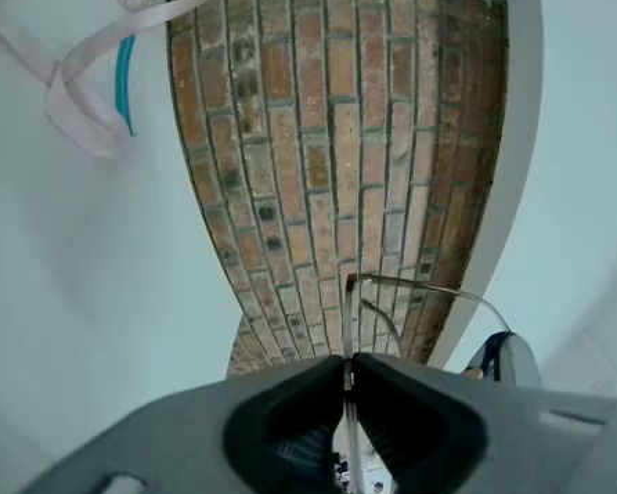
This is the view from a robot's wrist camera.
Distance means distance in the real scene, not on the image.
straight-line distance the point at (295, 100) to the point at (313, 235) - 29 centimeters
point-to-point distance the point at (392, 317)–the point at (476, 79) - 74 centimeters
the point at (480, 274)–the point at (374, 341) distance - 48 centimeters
